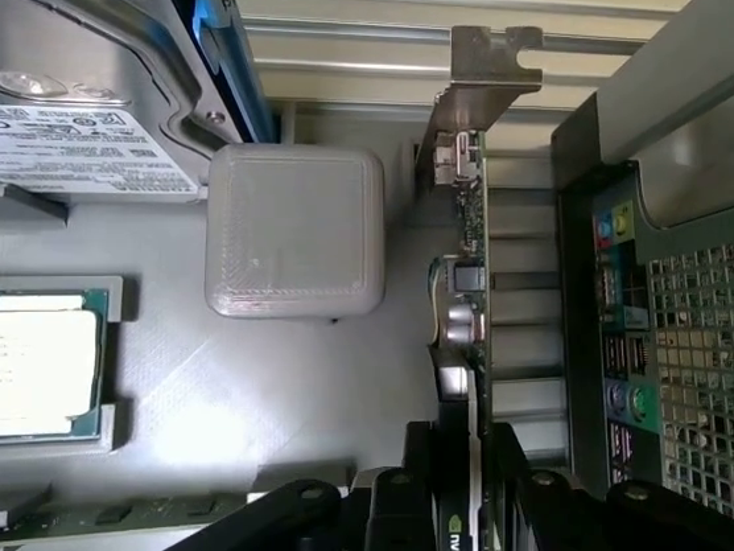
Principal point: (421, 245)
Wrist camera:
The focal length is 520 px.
Prompt: Hey, could you tell me where the hard drive sits relative to the gripper camera? Give me x, y, z in inches, with the axes defined as x right, y forward, z up.
Response: [-3.3, 5.0, 1.2]

Prompt: How many inches is the CPU from the camera along each axis? The axes are x right, y forward, z up; give signed x, y, z.
Response: [-5.4, 7.2, -1.7]

Prompt: x, y, z in inches of the gpu relative to the camera (x right, y forward, z up)?
Response: [0.4, 5.4, -0.3]

